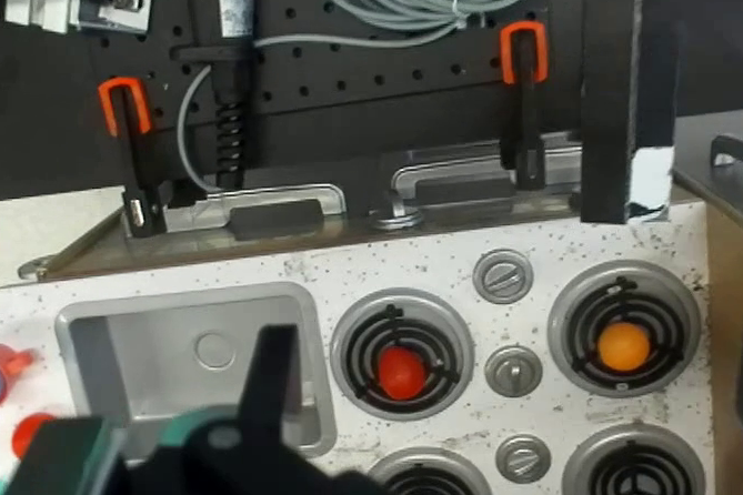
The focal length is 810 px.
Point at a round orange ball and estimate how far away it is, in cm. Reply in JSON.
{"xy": [624, 344], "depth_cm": 70.3}
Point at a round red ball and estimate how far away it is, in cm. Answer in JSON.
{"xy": [402, 372], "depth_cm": 71.7}
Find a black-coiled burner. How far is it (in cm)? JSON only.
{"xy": [389, 326], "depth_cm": 73.7}
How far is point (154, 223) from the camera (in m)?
0.55
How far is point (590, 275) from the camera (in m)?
0.72
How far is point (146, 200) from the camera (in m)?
0.54
